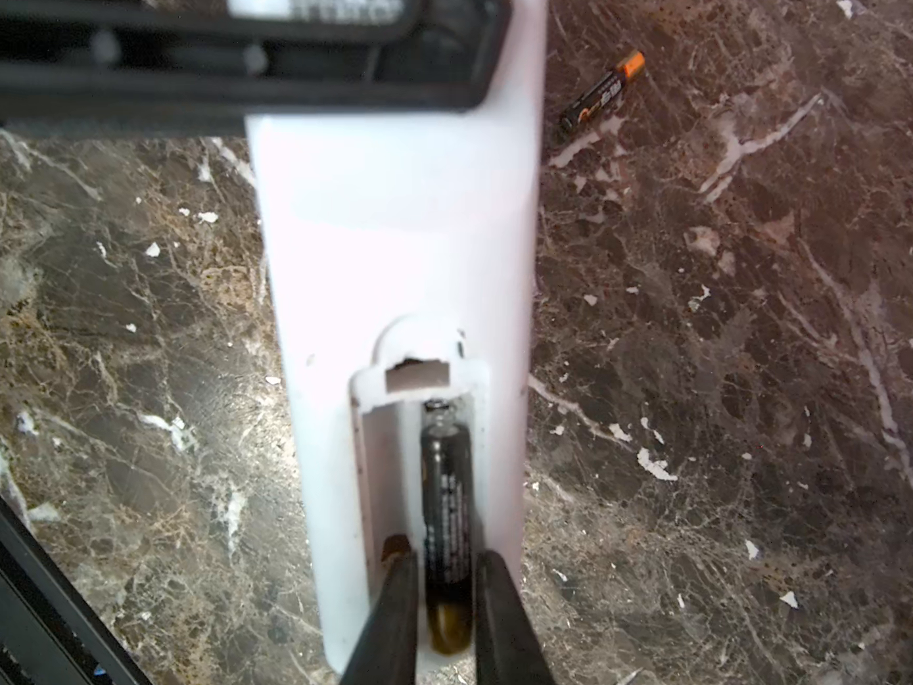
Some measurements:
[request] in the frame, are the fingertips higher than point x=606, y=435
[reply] No.
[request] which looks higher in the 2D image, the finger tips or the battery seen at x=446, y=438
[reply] In the 2D image, the battery seen at x=446, y=438 appears higher than the finger tips.
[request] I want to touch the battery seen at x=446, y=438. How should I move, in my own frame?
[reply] 0.002 m to the right, 0.030 m up and 0.007 m forward from the fingertips.
